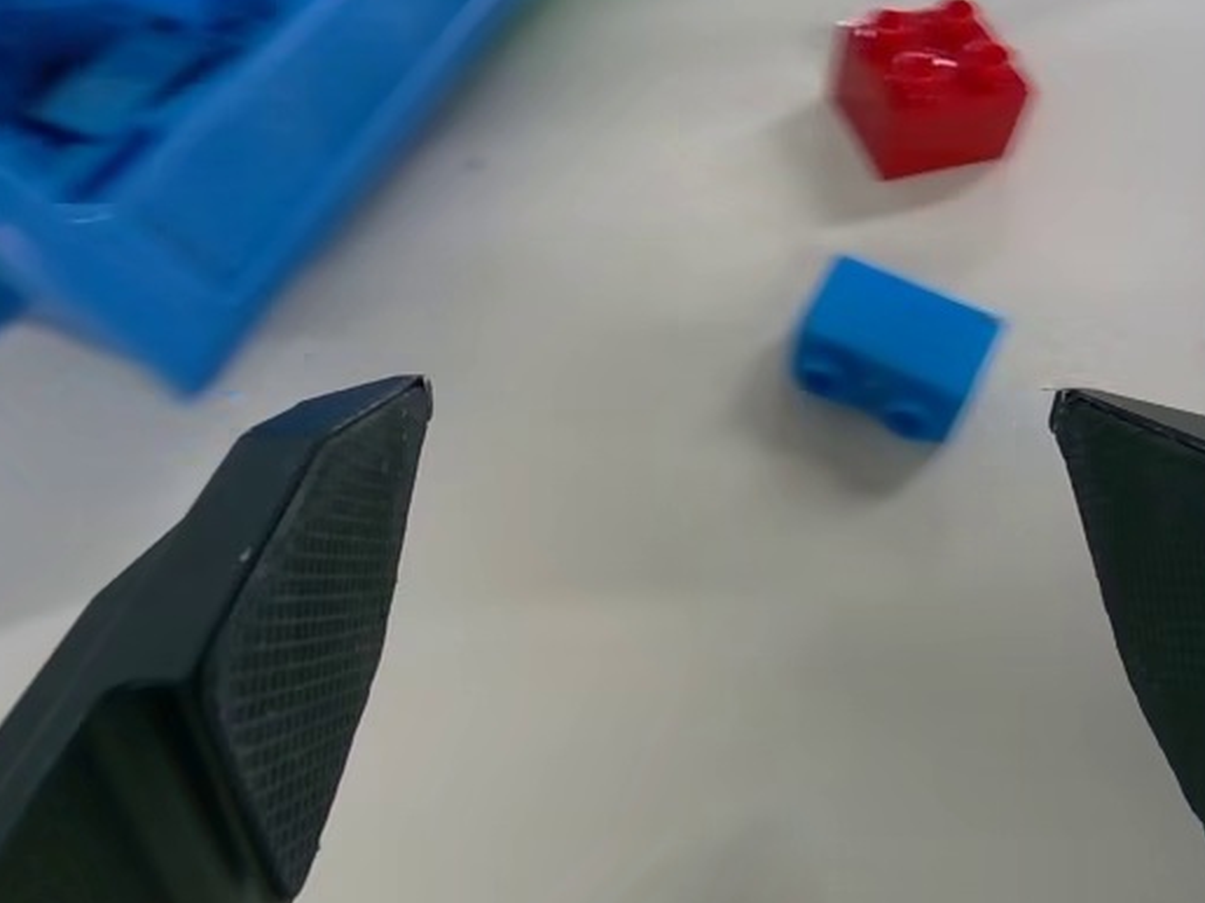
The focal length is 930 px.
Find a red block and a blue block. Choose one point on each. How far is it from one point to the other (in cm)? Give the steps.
Red block: at (934, 87), depth ≈ 18.8 cm
Blue block: at (894, 347), depth ≈ 15.8 cm
Difference in the image plane ≈ 5.6 cm
Depth difference = 18.8 - 15.8 = 3.0 cm
Distance = sqrt(difference in the image plane^2 + depth difference^2) = sqrt(5.6^2 + 3.0^2) = 6.4 cm
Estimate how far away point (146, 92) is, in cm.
20.0
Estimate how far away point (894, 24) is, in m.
0.202
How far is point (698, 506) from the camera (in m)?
0.156
